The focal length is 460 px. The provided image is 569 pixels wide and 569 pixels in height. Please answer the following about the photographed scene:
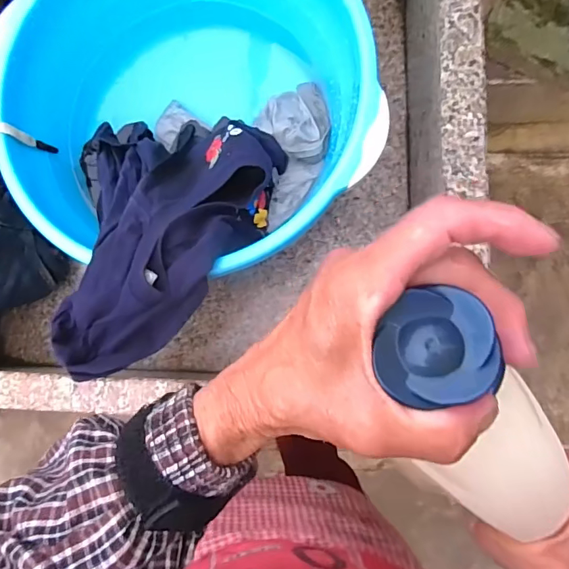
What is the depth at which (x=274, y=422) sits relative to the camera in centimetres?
18.7

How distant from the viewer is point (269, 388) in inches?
7.34

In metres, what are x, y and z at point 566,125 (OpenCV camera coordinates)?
(0.673, -0.385, 1.215)

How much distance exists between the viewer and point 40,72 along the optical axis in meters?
0.561

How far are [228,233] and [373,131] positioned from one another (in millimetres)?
183

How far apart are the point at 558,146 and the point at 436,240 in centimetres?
129.3

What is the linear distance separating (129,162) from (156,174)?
0.053 metres

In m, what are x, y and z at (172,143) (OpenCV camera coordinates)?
(-0.159, -0.197, 0.635)

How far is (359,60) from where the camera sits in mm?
516

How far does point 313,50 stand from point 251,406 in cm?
54.5

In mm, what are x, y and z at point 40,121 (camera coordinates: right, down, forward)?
(-324, -216, 582)

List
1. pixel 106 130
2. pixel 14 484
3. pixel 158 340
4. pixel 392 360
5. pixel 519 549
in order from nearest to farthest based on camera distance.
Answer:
pixel 392 360 → pixel 14 484 → pixel 519 549 → pixel 158 340 → pixel 106 130

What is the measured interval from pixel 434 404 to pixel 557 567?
14.6 centimetres

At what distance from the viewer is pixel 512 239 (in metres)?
0.164

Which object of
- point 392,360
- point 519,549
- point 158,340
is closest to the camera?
point 392,360

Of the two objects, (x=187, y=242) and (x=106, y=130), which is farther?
(x=106, y=130)

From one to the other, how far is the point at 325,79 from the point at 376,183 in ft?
0.508

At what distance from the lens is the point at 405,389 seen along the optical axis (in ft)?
0.568

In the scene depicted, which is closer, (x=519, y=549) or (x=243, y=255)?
(x=519, y=549)

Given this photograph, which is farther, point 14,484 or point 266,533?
point 266,533

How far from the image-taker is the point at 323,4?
0.548 m

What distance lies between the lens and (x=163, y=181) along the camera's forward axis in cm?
51.4

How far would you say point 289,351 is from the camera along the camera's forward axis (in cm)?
18.7
